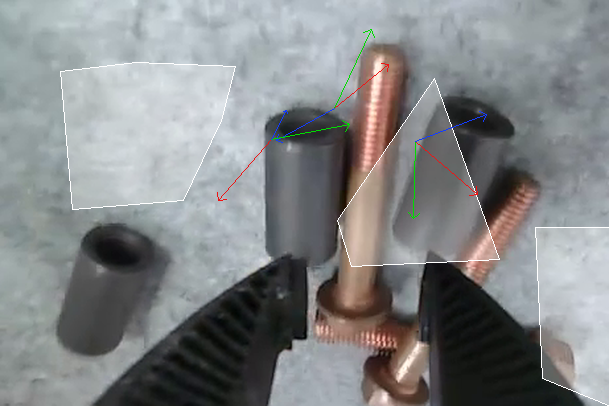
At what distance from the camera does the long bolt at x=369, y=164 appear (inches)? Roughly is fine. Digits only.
5
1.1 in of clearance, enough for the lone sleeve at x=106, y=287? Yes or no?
Yes
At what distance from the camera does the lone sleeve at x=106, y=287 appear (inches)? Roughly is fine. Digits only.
6
